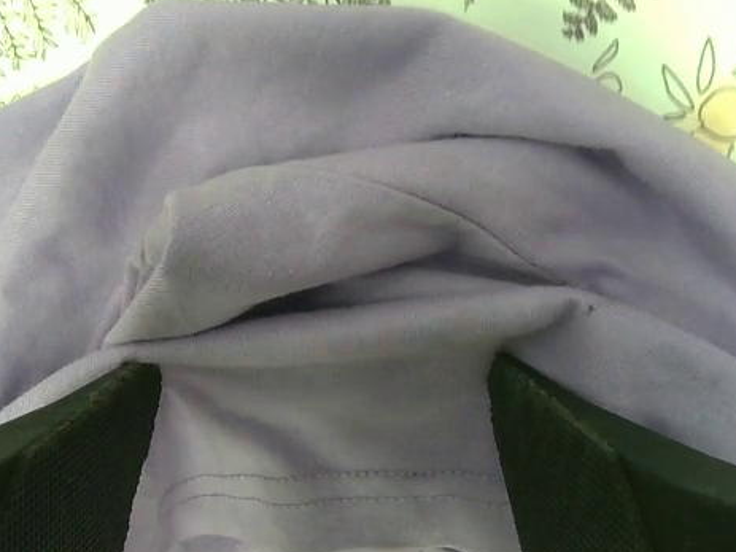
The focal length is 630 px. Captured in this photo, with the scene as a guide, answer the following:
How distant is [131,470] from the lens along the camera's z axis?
4.86 inches

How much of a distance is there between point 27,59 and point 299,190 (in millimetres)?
91

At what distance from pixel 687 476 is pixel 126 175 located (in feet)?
0.400

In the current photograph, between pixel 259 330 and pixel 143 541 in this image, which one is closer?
pixel 259 330

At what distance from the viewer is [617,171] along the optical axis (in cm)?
13.1

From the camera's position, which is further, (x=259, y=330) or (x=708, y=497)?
(x=259, y=330)

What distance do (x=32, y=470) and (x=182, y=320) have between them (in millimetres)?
56

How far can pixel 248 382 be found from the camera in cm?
14.4

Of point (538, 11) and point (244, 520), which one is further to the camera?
point (244, 520)

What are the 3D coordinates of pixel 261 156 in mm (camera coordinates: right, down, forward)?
(-24, -26, 138)

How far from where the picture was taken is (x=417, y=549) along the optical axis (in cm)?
15.7

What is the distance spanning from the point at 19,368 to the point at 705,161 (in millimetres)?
159

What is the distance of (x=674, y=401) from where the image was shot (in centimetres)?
12.9

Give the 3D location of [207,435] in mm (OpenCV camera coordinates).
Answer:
(-40, 39, 151)

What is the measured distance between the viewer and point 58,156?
136 mm

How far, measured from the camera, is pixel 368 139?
136mm

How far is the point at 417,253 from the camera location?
0.441 ft

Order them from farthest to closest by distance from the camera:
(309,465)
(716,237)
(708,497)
(309,465), (716,237), (708,497)

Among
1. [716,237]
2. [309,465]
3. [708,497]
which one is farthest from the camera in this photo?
[309,465]

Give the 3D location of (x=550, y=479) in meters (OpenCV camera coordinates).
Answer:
(0.031, 0.035, 0.108)

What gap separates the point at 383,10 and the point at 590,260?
6.7 cm

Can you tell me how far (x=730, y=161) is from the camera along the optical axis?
128 millimetres

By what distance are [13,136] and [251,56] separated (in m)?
0.073
